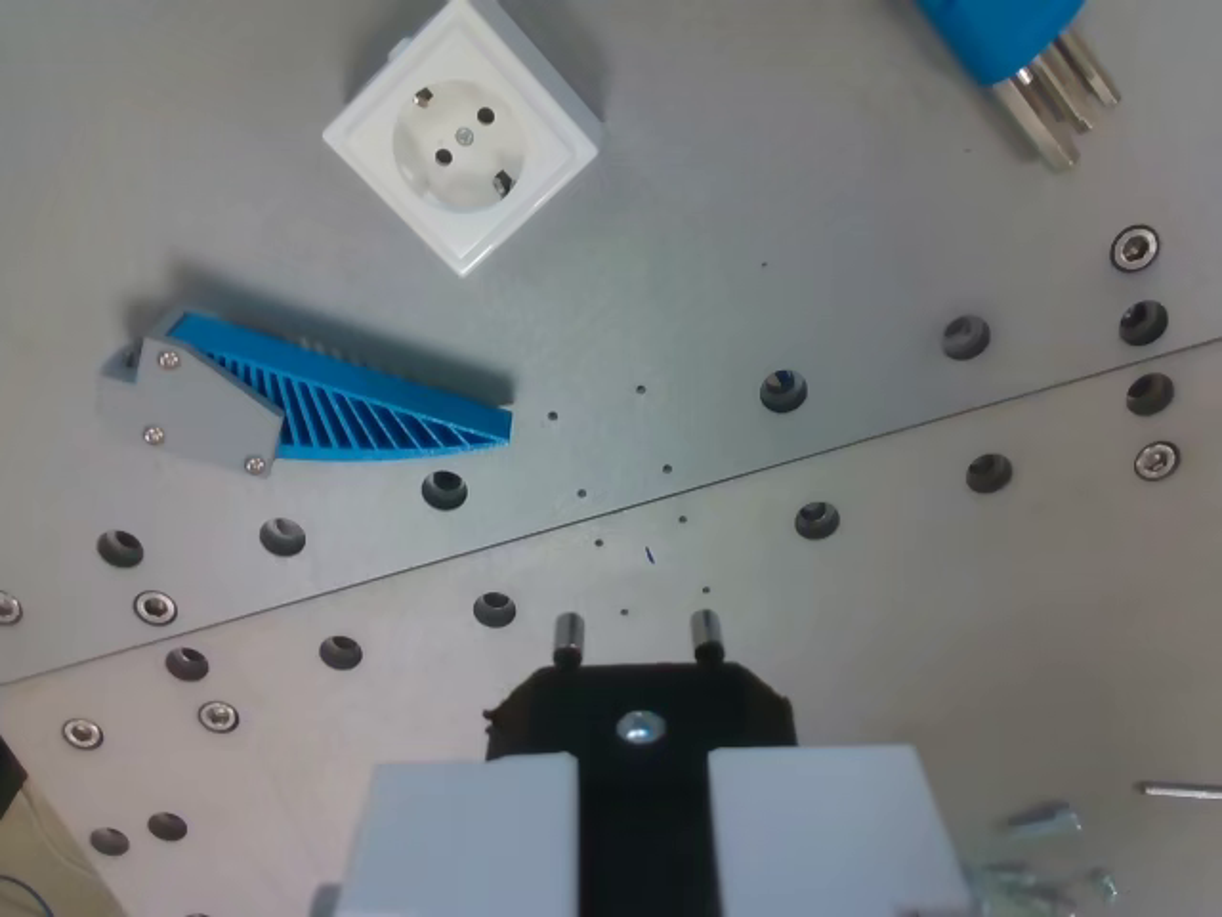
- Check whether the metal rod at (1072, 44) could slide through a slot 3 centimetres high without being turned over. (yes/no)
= yes
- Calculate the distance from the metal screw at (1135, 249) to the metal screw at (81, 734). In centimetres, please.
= 47.5
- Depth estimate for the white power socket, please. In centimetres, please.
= 36.6
